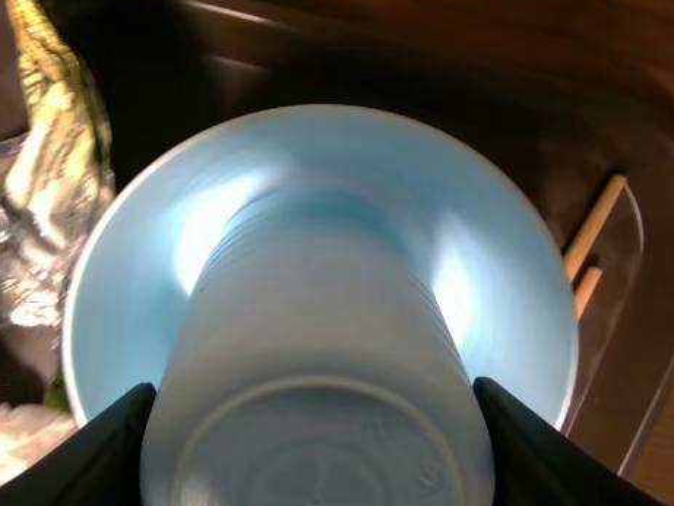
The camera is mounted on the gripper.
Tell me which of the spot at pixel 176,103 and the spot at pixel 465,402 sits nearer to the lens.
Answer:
the spot at pixel 465,402
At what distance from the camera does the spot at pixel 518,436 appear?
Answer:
74mm
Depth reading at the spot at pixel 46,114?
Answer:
90mm
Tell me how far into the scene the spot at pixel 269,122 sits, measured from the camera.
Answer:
96mm
